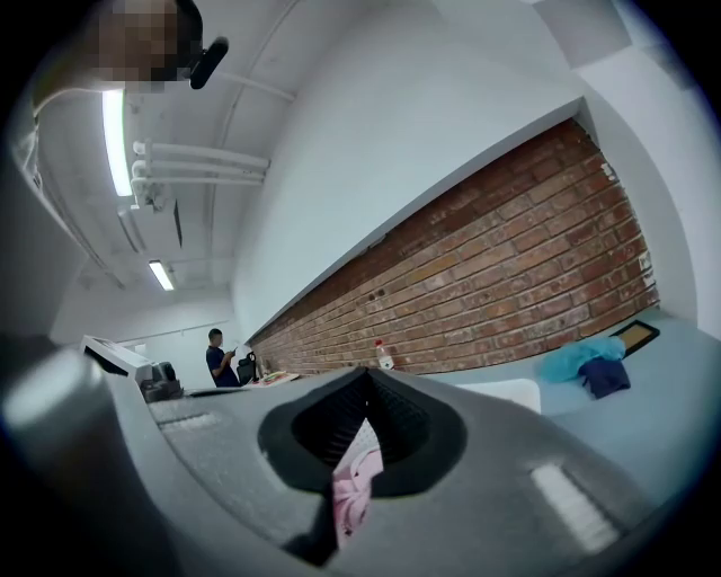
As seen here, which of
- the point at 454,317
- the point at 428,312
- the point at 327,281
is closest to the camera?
the point at 454,317

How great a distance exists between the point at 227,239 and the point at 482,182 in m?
3.486

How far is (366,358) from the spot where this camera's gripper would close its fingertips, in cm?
94.2

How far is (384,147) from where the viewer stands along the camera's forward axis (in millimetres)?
564

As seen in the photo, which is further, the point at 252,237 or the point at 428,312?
the point at 252,237

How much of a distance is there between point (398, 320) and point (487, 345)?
0.395m

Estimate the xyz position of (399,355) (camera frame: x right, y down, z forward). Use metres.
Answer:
(0.183, 0.359, 0.804)

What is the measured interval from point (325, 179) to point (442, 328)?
93.2 cm

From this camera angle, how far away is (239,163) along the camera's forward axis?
1.233 metres

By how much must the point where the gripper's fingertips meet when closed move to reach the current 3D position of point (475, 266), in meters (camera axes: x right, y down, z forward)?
(0.411, -0.115, 0.434)

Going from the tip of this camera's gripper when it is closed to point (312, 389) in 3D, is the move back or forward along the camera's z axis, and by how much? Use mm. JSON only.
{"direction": "back", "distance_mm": 28}

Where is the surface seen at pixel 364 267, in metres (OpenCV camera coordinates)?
(0.009, -0.087, 0.892)

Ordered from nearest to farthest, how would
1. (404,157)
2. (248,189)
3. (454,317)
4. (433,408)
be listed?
(433,408) < (404,157) < (454,317) < (248,189)

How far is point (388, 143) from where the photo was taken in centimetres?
55.2

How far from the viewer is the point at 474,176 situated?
1.599ft

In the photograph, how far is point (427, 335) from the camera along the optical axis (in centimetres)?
69.4

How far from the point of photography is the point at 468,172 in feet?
1.466

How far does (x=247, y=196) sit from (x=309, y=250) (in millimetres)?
1838

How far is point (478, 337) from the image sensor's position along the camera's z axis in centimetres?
55.3

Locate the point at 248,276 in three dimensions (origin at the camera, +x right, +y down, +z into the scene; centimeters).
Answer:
(-163.1, -10.5, 215.8)

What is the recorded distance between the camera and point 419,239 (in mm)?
673

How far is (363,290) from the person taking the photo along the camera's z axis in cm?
91.7

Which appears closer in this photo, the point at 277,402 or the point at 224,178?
the point at 277,402

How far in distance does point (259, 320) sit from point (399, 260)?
2071mm

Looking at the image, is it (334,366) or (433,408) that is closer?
(433,408)

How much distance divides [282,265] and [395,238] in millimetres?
963

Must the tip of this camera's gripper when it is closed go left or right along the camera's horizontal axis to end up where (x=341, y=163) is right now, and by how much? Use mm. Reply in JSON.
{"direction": "left", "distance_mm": 95}
